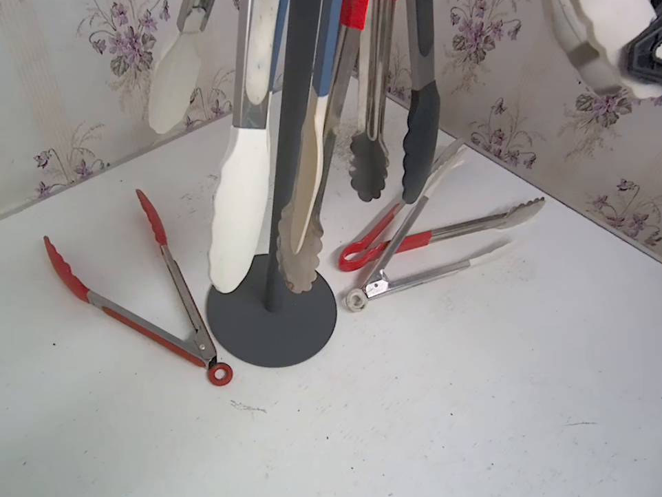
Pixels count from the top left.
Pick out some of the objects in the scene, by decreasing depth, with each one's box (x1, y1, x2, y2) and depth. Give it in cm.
red handled tongs: [338, 197, 544, 272], 55.8 cm
red handled tongs: [44, 189, 233, 386], 45.0 cm

